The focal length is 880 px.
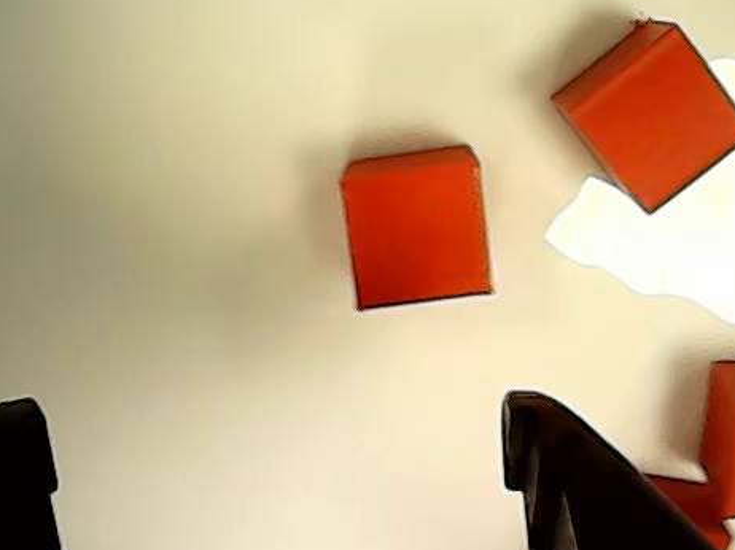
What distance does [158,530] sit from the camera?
0.532 ft

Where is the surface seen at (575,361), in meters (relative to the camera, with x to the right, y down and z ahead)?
(0.038, 0.016, 0.155)

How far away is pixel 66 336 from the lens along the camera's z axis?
6.08 inches

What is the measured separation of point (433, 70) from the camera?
14.5cm

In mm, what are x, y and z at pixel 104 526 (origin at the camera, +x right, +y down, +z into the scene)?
(-53, 51, 163)

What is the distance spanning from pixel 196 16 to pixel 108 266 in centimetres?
4.7

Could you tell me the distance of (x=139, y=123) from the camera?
0.147 m

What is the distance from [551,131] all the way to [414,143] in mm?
24

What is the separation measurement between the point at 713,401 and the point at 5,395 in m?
0.136

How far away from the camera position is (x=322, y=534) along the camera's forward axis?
162mm

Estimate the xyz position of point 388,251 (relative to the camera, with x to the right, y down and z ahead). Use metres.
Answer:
(0.003, -0.004, 0.134)

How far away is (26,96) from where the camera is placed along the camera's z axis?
0.481 feet

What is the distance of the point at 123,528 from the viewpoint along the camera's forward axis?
162 mm

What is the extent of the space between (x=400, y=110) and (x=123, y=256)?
0.055 m

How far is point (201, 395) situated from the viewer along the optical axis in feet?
0.513

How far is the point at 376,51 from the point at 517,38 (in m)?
0.024

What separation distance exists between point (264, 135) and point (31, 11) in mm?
51

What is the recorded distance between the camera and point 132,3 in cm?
14.4
